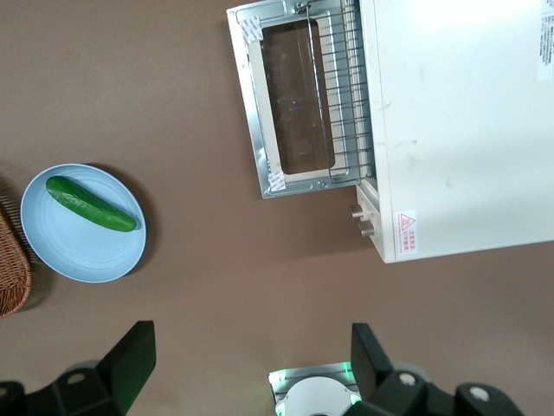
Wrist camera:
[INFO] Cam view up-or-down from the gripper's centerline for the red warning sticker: up
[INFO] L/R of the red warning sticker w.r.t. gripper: right
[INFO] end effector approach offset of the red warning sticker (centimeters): 23.3
